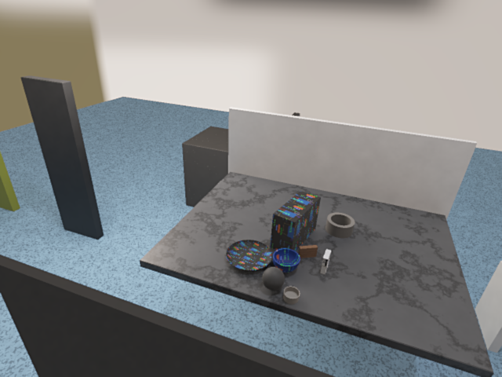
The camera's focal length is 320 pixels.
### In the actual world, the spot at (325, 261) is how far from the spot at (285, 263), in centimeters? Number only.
13.3

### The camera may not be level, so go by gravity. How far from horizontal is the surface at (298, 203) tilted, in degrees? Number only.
0

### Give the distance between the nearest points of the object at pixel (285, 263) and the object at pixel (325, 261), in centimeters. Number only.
6.9

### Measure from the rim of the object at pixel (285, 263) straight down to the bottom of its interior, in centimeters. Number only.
4.1

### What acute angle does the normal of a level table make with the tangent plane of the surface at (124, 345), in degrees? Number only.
0

